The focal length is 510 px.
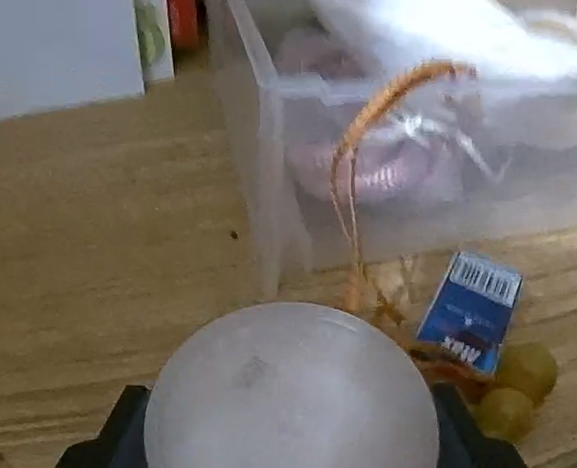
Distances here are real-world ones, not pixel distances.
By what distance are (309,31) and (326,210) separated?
0.161 m

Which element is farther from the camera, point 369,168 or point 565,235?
point 565,235

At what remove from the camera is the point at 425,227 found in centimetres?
17.2

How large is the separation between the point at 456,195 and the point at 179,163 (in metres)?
0.120

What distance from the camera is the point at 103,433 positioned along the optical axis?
0.296 feet

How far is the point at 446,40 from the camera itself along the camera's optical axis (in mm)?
140

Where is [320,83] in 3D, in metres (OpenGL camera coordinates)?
(0.008, 0.036, -0.119)

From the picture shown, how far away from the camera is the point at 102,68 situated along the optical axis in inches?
9.71

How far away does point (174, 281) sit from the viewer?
0.172 metres

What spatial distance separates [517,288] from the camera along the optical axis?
16.5cm

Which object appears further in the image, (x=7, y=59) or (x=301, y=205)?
(x=7, y=59)

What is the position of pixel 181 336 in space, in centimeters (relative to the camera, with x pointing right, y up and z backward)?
(-3.4, -3.2, -15.7)

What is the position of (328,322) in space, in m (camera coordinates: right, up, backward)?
(0.009, -0.020, -0.115)

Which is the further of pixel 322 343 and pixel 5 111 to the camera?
pixel 5 111

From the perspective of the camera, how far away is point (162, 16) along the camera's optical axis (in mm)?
251

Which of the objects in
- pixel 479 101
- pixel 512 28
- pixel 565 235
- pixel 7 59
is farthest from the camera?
pixel 7 59

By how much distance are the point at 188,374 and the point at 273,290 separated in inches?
2.59

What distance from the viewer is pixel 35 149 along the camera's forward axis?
8.99 inches

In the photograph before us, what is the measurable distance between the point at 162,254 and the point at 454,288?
10.4 centimetres

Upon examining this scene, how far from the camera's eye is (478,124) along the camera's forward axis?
137mm

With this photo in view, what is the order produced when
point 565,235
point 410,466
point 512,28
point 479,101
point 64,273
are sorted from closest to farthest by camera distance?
point 410,466 → point 479,101 → point 512,28 → point 64,273 → point 565,235

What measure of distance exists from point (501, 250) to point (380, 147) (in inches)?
3.27
